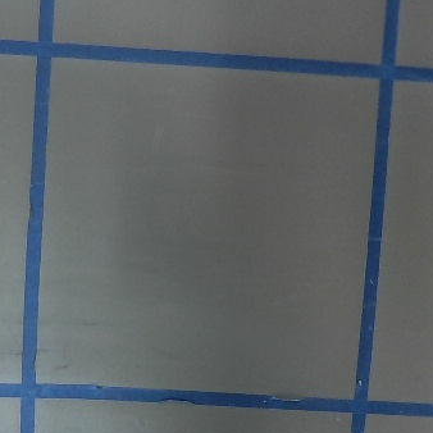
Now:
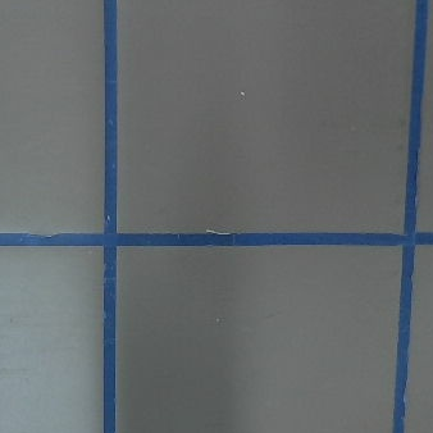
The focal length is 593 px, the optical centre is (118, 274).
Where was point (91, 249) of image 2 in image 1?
[339, 415]
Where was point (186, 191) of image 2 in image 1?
out of view
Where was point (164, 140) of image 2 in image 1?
[426, 304]
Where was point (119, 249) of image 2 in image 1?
[369, 416]
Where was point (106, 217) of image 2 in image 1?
[358, 382]
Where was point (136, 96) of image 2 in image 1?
[400, 256]
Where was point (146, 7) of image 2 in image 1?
[418, 163]
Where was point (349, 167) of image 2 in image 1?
out of view
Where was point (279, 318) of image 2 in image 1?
out of view
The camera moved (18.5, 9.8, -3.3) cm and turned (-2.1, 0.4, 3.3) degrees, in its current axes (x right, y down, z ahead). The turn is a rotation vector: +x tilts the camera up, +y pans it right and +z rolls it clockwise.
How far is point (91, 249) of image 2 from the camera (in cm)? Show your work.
In image 1: (339, 415)
Lens distortion: small
Corrected for the turn = (339, 415) rotated by (2.1, -0.4, -3.3) degrees = (340, 379)
Shift in x = 340 - 91 = 249 px
Pixels from centre = 340 - 118 = 222 px
Depth = (focal length * move right - pixels from centre * move ahead) / shift = (593 * 18.5 - 222 * (-3.3)) / 249 = (10970.5 - (-732.6)) / 249 = 11703.1 / 249 = 47.0 cm
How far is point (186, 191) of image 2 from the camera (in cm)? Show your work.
In image 1: out of view, so can't triangulate
Depth by eye ≈ 46.9 cm
